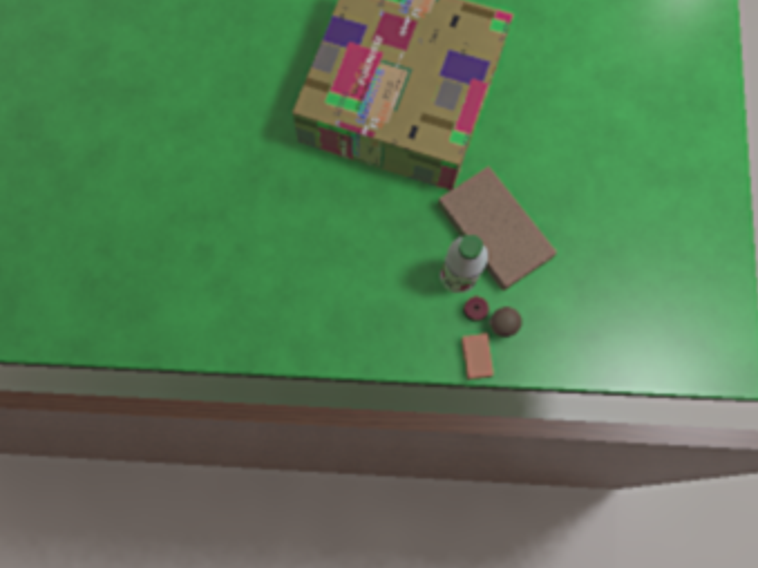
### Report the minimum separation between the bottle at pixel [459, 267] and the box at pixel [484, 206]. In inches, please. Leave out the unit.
0.4

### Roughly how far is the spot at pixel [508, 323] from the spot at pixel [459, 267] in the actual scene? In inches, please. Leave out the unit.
4.3

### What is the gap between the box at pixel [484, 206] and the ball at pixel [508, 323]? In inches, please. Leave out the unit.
1.1

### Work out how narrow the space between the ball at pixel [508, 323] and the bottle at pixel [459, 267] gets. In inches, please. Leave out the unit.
1.8

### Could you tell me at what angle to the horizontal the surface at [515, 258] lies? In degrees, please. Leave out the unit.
0

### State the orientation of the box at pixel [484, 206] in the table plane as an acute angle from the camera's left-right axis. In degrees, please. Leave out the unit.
55

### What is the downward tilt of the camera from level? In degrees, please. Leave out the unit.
73

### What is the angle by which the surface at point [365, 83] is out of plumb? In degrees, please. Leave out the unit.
90

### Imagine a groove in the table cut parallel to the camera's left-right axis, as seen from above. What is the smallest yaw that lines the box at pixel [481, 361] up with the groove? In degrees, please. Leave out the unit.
83

